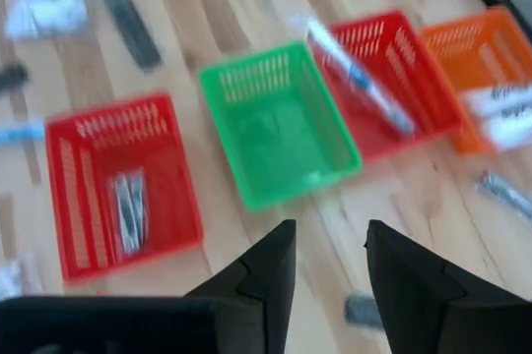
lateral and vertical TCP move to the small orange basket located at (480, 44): 209 mm right and 72 mm up
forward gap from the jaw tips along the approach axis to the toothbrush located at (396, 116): 253 mm
